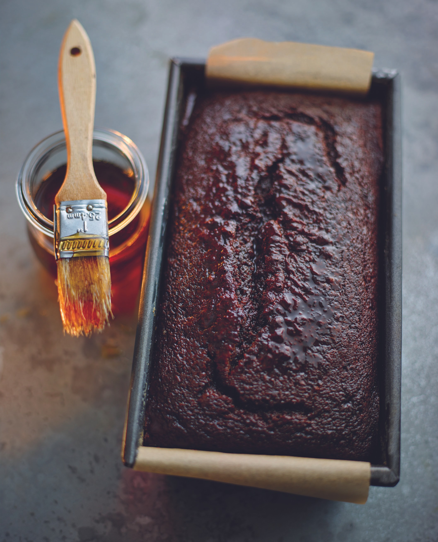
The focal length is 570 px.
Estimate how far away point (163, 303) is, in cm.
28.8
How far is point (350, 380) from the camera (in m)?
0.275
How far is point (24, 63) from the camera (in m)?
0.383
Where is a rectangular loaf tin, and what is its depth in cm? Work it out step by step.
Pixel: (389, 269)
Edges: (190, 61), (372, 484)
Apparent size = √((372 - 190)² + (484 - 61)²) = 460 px
Real size ≈ 22.7 cm
Depth = focal length · real size / apparent size = 570 · 22.7 / 460 = 28.1 cm
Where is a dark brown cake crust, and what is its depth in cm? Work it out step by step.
Pixel: (271, 280)
Edges: (255, 451), (288, 93)
Apparent size = √((288 - 255)² + (451 - 93)²) = 360 px
Real size ≈ 17.8 cm
Depth = focal length · real size / apparent size = 570 · 17.8 / 360 = 28.2 cm
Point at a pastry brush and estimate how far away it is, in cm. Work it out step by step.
Pixel: (80, 197)
Edges: (75, 22), (86, 334)
Apparent size = √((86 - 75)² + (334 - 22)²) = 312 px
Real size ≈ 15.0 cm
Depth = focal length · real size / apparent size = 570 · 15.0 / 312 = 27.4 cm
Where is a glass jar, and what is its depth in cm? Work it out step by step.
Pixel: (118, 225)
Edges: (48, 137), (135, 304)
Apparent size = √((135 - 48)² + (304 - 137)²) = 188 px
Real size ≈ 10.1 cm
Depth = focal length · real size / apparent size = 570 · 10.1 / 188 = 30.6 cm
